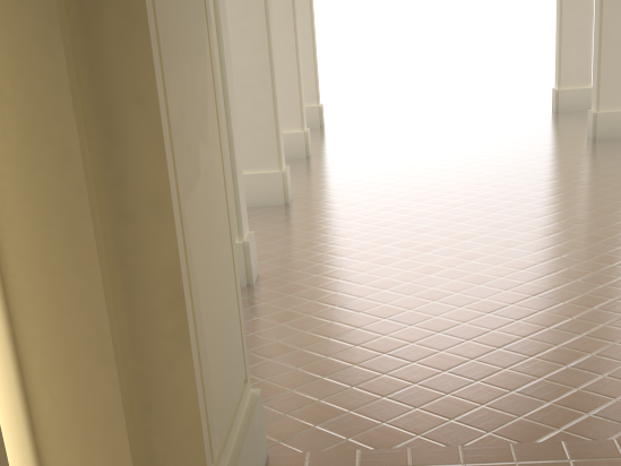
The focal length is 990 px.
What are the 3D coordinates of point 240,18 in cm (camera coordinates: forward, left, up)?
(1275, 85, 255)

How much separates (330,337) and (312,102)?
13.2 m

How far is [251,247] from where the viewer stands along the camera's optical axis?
375 inches

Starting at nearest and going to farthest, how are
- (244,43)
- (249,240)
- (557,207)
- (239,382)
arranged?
(239,382), (249,240), (557,207), (244,43)

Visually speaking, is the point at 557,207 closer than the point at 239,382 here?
No

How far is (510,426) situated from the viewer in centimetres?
590

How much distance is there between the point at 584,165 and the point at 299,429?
369 inches

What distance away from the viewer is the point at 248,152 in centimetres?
1310

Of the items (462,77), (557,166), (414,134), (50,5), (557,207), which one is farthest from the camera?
(462,77)

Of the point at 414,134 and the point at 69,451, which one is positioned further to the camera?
the point at 414,134

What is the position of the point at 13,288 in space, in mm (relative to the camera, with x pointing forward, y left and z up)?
(4016, 1191, -226)

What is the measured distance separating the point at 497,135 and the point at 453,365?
11373mm

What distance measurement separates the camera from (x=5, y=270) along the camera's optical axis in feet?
13.1

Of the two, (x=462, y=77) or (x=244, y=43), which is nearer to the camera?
(x=244, y=43)

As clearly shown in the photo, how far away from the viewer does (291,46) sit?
54.4ft

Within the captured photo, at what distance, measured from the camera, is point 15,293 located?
158 inches

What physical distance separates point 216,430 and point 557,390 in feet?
9.13

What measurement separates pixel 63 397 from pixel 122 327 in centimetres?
39

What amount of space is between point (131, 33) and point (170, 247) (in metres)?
0.80

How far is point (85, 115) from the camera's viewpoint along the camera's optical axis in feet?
12.9

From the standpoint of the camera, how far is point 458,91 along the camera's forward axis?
1011 inches

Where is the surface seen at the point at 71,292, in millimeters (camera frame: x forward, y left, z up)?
(4002, 954, -239)

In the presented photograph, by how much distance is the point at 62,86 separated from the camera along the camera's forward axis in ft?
12.6
